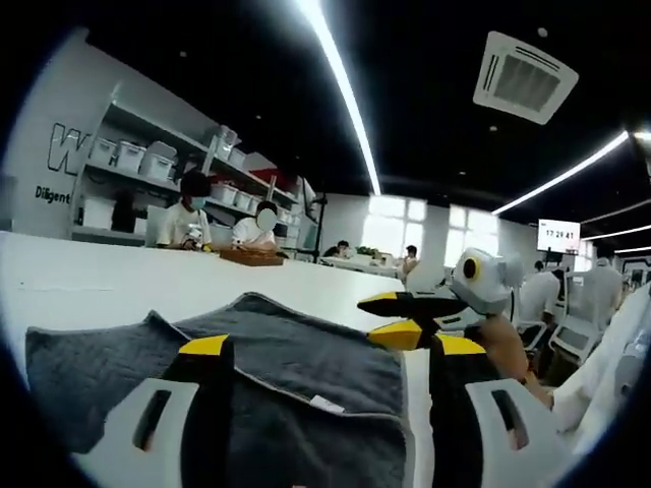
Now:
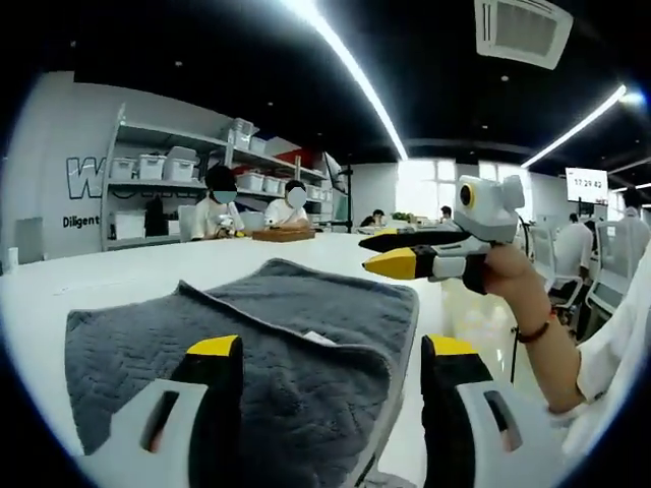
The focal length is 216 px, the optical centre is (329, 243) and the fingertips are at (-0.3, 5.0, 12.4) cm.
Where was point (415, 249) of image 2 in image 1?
[418, 321]
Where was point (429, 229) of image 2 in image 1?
[428, 295]
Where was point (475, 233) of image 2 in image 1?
[473, 305]
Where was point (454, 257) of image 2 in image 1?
[454, 331]
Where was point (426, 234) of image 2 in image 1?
[425, 301]
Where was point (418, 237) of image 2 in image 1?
[417, 304]
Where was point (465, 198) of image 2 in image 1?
[469, 271]
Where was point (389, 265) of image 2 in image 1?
[392, 337]
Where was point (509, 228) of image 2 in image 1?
[504, 301]
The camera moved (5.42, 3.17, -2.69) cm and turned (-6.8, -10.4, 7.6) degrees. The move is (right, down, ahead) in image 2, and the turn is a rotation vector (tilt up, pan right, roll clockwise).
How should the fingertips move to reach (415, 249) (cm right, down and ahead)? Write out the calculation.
Match in image 1: (418, 321)
Lens distortion: too large to triangulate
Depth by eye ≈ 19.5 cm
Right of the camera ≈ 8.3 cm
Down from the camera ≈ 0.6 cm
Offset = (right, down, depth) − fingertips = (8.3, 0.6, 19.5) − (-0.3, 5.0, 12.4) = (8.6, -4.4, 7.1) cm
If I closed now, would that point be between the fingertips? no
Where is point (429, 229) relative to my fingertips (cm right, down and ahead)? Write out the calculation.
Match in image 1: (428, 295)
Lens distortion: too large to triangulate
Depth by eye ≈ 24.1 cm
Right of the camera ≈ 12.2 cm
Down from the camera ≈ -1.7 cm
Offset = (right, down, depth) − fingertips = (12.2, -1.7, 24.1) − (-0.3, 5.0, 12.4) = (12.5, -6.7, 11.7) cm
If I closed now, would that point be between the fingertips? no
